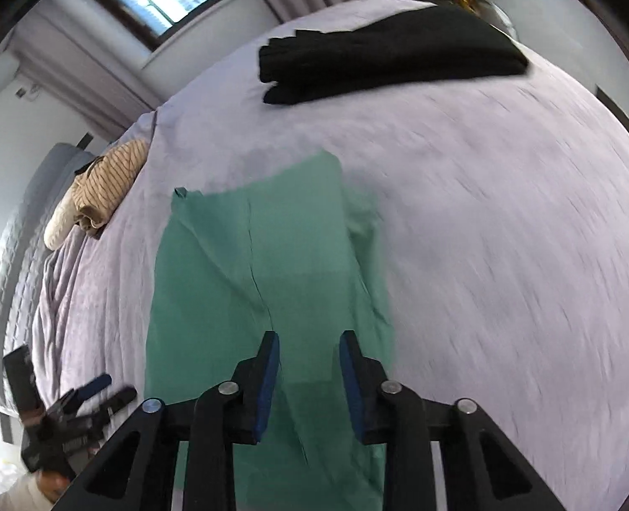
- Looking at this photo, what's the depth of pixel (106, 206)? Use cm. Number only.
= 64.2
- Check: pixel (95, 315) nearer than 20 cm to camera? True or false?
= false
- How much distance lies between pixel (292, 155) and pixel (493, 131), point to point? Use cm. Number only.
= 24.0
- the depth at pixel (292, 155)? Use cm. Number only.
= 30.2
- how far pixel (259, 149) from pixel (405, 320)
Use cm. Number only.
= 29.6
